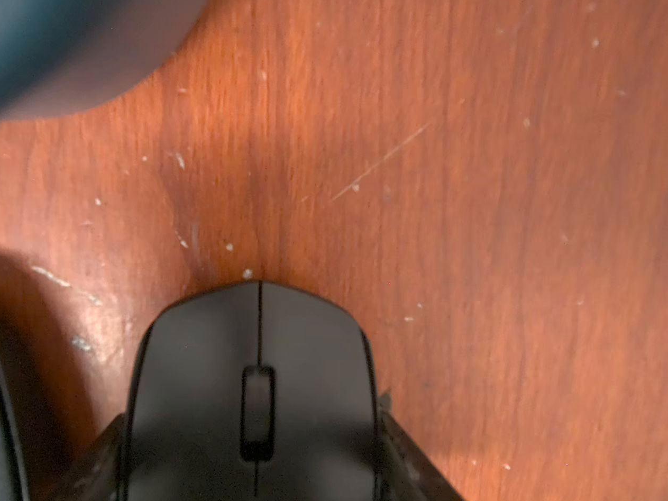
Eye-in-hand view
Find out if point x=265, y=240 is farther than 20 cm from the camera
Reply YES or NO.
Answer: NO
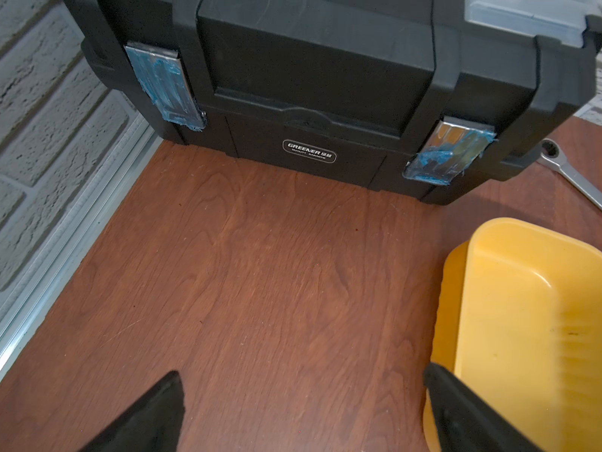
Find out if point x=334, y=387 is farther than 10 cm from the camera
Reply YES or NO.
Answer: YES
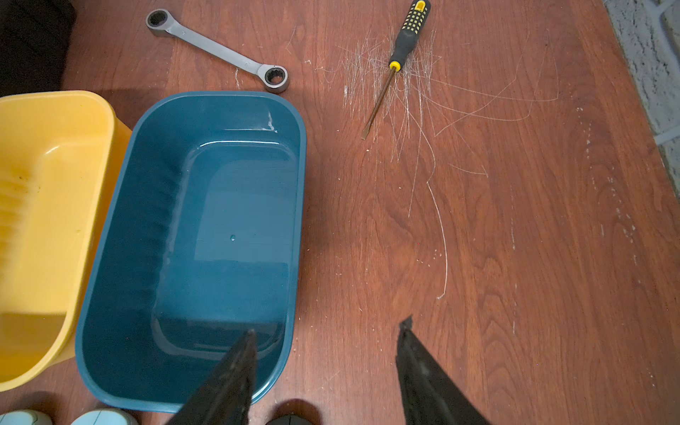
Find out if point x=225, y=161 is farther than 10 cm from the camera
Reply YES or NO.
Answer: YES
